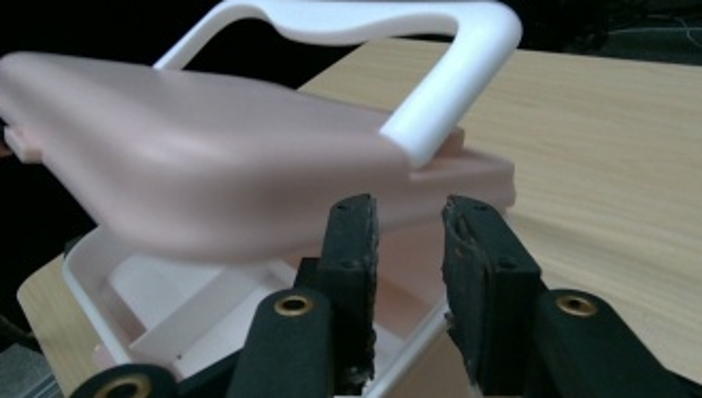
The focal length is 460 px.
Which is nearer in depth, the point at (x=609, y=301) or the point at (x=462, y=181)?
The point at (x=462, y=181) is closer.

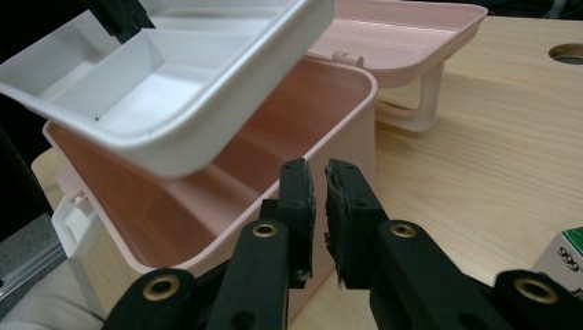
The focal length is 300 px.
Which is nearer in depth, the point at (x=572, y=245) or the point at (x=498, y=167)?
The point at (x=572, y=245) is closer.

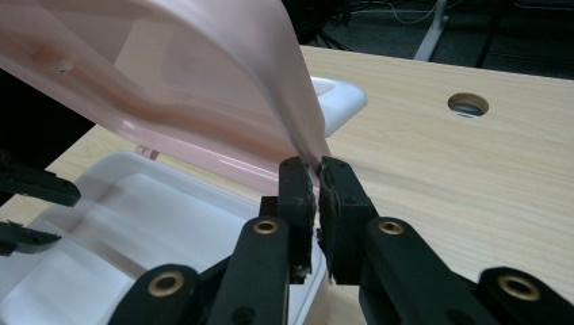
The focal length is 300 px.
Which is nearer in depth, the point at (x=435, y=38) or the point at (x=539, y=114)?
The point at (x=539, y=114) is closer.

